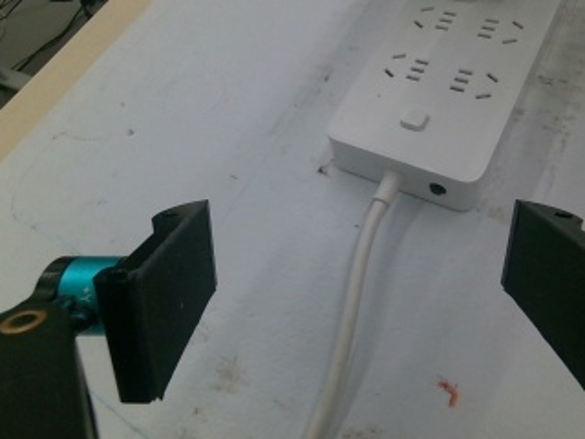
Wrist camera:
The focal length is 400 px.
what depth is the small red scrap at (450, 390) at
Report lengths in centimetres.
16.9
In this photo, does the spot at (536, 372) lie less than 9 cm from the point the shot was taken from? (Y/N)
N
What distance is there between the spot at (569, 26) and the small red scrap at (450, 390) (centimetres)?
23.8
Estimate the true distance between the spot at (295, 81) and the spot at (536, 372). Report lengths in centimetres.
22.8
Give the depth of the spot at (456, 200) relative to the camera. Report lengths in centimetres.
19.6
